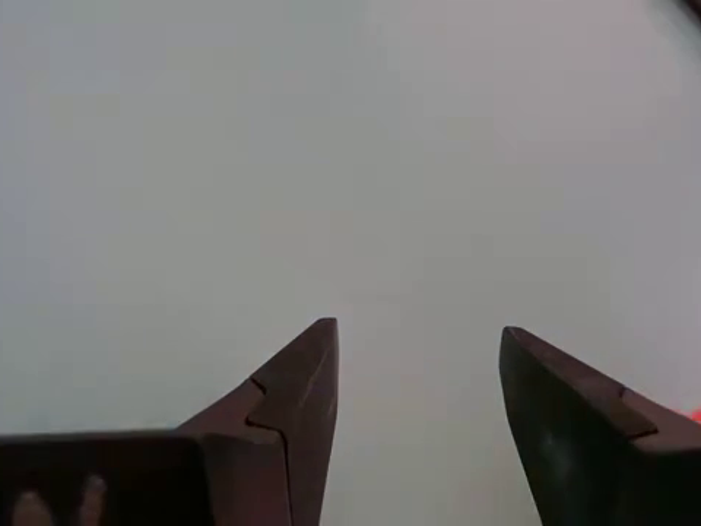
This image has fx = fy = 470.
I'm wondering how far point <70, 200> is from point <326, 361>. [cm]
~14.7 centimetres
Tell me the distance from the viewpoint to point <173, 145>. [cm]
Roughly 20.4 centimetres from the viewpoint.
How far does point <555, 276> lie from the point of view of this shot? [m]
Estimated at 0.246 metres.
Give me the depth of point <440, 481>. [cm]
Close to 18.6 centimetres.
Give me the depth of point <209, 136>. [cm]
Around 21.1 centimetres.
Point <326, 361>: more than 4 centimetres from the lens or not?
yes
